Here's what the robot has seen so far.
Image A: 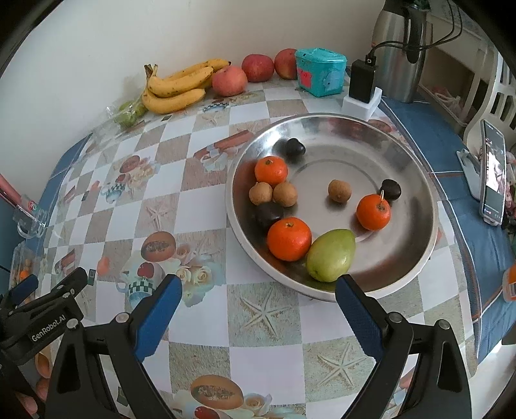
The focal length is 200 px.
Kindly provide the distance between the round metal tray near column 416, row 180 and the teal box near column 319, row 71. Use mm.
around 242 millimeters
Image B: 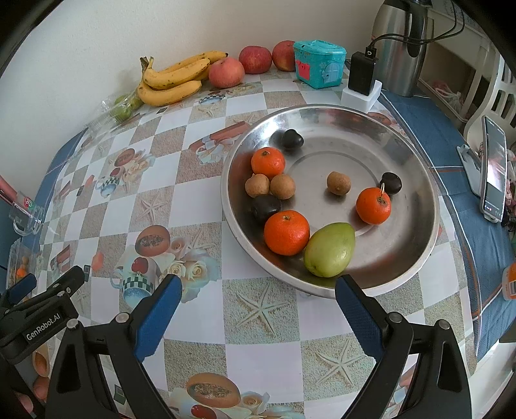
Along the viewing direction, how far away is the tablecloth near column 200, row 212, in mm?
around 216 millimeters
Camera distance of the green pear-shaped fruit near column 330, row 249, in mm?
around 144 millimeters
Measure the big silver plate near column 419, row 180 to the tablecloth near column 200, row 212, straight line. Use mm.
around 260 millimeters
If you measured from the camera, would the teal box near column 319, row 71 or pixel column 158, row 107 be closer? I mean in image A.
the teal box near column 319, row 71
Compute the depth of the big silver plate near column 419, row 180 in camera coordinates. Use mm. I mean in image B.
around 169 millimeters
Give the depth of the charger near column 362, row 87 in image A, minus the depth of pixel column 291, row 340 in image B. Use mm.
75 millimeters
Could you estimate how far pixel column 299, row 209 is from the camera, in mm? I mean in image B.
around 201 millimeters
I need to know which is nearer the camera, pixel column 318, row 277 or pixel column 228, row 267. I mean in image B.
pixel column 318, row 277
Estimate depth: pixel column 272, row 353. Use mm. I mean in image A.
around 149 millimeters
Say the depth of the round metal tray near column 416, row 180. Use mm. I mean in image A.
around 177 millimeters
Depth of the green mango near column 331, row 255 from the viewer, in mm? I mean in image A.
around 149 millimeters
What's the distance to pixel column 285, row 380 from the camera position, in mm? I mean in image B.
around 132 millimeters
